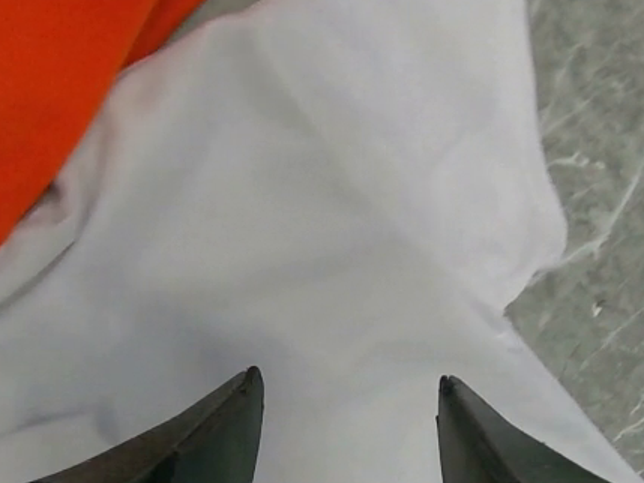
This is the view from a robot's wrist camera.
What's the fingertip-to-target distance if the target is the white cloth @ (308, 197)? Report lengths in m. Around 0.119 m.
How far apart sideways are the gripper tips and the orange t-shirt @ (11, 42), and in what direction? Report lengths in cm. 9.1 cm left.
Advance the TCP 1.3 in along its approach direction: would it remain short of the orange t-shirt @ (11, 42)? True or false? True.
